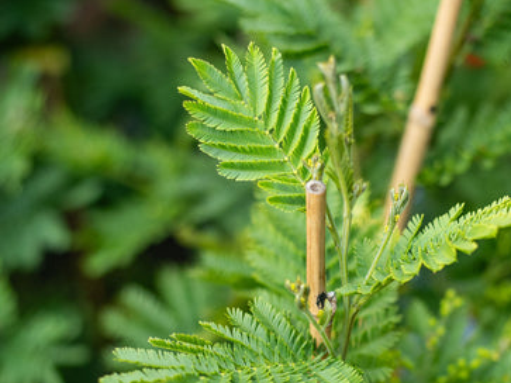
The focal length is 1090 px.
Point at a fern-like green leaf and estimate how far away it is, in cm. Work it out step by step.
Pixel: (234, 371)
Opposite edges: (102, 379), (358, 371)
Size in the image = √((358 − 102)² + (379 − 371)²) = 256 px
Real size ≈ 10.3 cm
Depth = focal length × real size / size in the image = 1090 × 10.3 / 256 = 43.9 cm
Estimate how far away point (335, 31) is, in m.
0.602
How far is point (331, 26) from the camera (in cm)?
60.2
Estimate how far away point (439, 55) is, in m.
0.572
